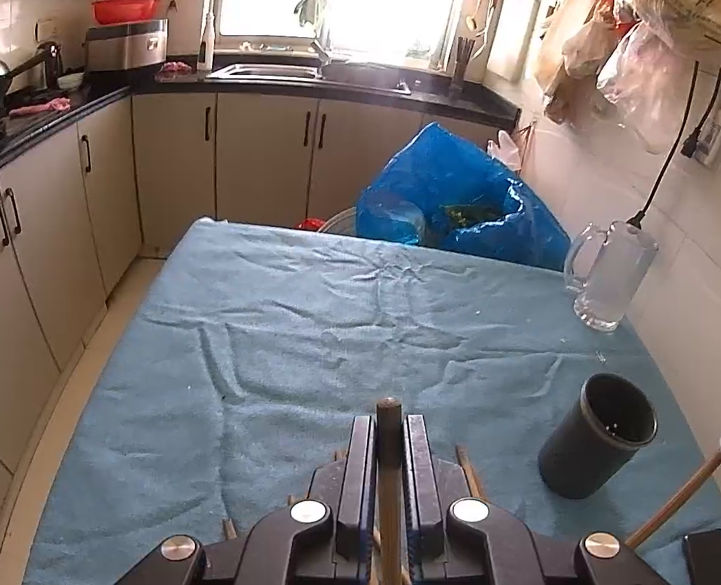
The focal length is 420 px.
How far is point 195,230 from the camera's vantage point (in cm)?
60.1

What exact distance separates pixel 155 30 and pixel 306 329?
1.44 metres

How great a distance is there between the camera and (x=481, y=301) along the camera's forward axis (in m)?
0.56

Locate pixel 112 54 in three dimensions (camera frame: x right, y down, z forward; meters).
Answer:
(-0.907, -0.871, 1.159)

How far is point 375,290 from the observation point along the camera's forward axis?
549 mm

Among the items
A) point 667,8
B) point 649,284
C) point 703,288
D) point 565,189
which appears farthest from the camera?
point 565,189

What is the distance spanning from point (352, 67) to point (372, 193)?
952 mm

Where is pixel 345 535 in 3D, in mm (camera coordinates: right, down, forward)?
(-4, 47, 72)

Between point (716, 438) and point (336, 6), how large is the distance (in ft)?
6.92

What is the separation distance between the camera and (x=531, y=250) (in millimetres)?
750

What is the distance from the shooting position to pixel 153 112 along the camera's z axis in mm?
1354

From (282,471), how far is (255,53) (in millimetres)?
1918

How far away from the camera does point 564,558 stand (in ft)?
0.20

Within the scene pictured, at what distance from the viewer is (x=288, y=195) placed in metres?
1.58

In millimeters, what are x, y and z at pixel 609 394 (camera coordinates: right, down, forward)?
(230, 93, 335)

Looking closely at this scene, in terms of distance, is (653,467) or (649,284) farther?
(649,284)

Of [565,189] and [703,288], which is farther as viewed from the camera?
[565,189]

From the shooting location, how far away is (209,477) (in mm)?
308

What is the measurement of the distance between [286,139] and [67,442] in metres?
1.24

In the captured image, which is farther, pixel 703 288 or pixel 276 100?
pixel 276 100

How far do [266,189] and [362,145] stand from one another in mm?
403

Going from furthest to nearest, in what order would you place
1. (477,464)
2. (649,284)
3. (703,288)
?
(649,284), (703,288), (477,464)

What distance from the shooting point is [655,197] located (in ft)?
2.20
